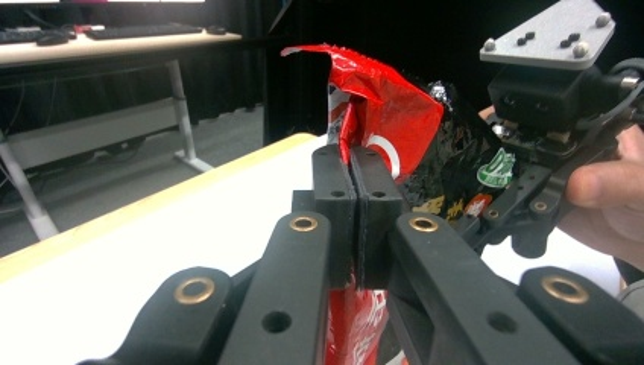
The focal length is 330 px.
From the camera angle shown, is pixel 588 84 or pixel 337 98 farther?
pixel 588 84

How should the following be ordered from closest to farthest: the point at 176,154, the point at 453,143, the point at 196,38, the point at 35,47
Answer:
the point at 453,143 < the point at 35,47 < the point at 196,38 < the point at 176,154

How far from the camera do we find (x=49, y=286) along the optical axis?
33.9 cm

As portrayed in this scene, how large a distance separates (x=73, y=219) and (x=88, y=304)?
56.71 inches

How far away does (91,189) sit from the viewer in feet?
5.496

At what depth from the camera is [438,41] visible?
110.1cm

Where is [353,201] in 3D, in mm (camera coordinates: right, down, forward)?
(8, 5, 84)

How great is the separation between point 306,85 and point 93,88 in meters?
1.192

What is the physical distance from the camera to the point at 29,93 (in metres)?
1.515

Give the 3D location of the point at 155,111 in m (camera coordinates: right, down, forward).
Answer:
(-0.843, -0.359, 1.660)

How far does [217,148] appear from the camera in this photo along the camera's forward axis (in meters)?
2.094

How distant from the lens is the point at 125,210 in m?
0.468

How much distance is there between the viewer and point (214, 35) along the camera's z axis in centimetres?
133.6

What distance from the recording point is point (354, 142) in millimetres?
121

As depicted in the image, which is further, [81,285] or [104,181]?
[104,181]

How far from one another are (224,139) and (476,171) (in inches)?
86.73

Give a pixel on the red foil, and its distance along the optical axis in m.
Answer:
(380, 114), 0.118 m

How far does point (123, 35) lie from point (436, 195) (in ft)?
4.760
